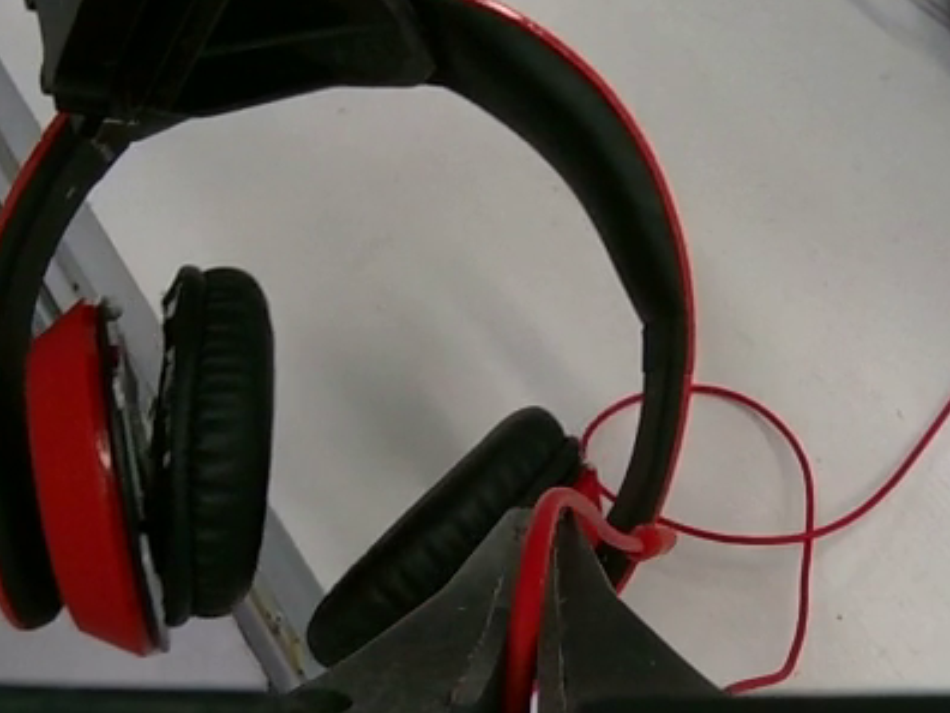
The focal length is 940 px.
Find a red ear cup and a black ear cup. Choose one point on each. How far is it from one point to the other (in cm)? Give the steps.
Red ear cup: at (80, 433), depth ≈ 19.0 cm
Black ear cup: at (212, 423), depth ≈ 20.5 cm
Offset in the image plane ≈ 2.1 cm
Depth offset = 20.5 - 19.0 = 1.5 cm
Straight-line distance = √(offset in the image plane² + depth offset²) = √(2.1² + 1.5²) = 2.6 cm
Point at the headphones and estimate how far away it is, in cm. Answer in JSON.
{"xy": [116, 524], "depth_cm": 19.0}
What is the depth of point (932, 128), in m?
0.434
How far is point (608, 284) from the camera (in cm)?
42.6
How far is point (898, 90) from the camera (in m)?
0.443
